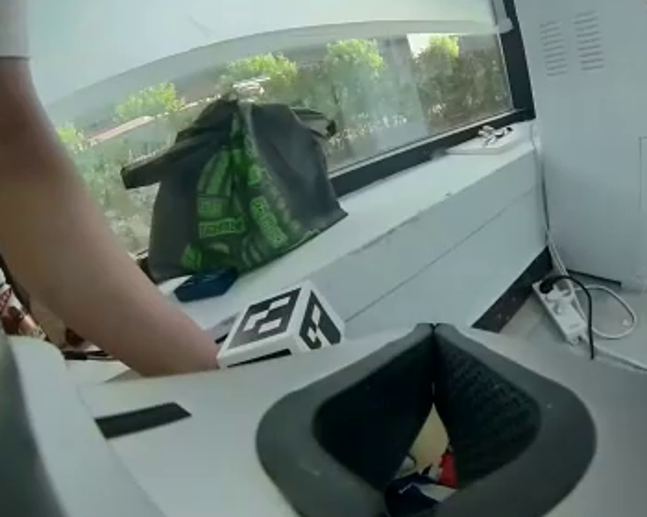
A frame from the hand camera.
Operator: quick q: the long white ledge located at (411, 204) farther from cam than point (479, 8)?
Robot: No
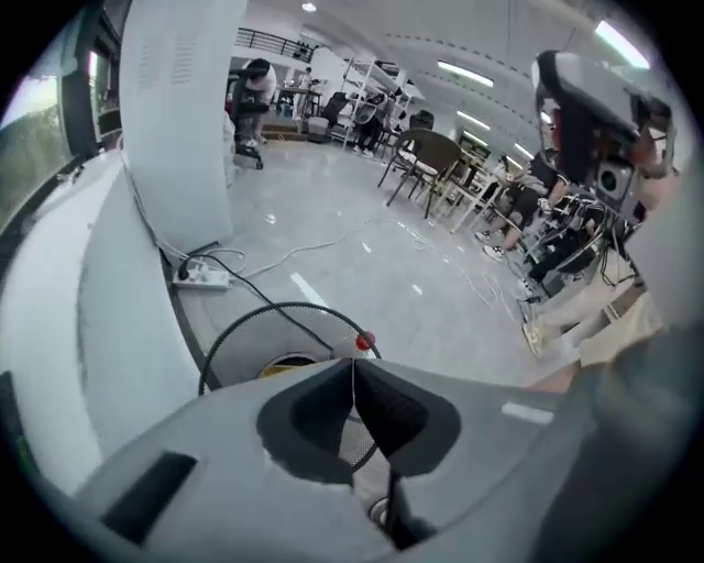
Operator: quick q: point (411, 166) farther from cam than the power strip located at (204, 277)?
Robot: Yes
